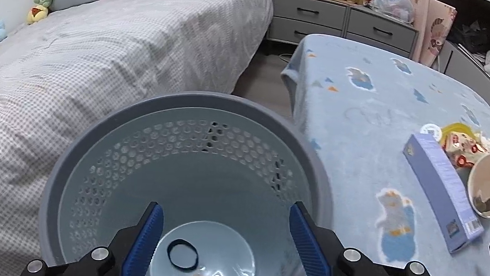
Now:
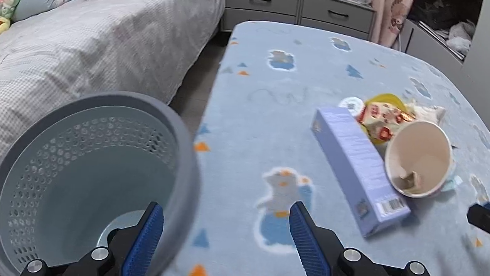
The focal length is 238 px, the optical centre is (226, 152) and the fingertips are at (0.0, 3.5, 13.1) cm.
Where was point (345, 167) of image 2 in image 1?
[440, 191]
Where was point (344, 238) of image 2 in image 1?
[438, 254]
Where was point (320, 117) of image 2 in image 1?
[414, 142]
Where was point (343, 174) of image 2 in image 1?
[437, 197]
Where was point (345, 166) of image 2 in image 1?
[441, 190]
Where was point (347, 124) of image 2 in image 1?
[436, 150]
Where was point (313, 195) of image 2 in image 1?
[415, 215]
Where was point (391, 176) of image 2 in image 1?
[471, 200]
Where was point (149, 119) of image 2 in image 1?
[252, 125]
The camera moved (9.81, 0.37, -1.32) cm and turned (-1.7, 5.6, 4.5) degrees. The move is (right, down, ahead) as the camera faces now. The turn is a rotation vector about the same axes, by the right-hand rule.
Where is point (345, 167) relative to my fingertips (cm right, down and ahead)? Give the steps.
Match in image 1: (440, 191)
Lens distortion: too large to triangulate
Depth ≈ 21.3 cm
Right of the camera ≈ 11.7 cm
Down from the camera ≈ 1.5 cm
From the fingertips = (right, down, depth) - fingertips = (11.7, 1.5, 21.3) - (0.0, 3.5, 13.1) = (11.7, -2.0, 8.2) cm
Is that point where the fingertips would close? no
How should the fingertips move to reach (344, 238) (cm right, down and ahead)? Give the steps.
Match in image 1: (438, 254)
Lens distortion: too large to triangulate
Depth ≈ 18.4 cm
Right of the camera ≈ 10.6 cm
Down from the camera ≈ 7.7 cm
From the fingertips = (right, down, depth) - fingertips = (10.6, 7.7, 18.4) - (0.0, 3.5, 13.1) = (10.6, 4.2, 5.3) cm
Is that point where the fingertips would close? no
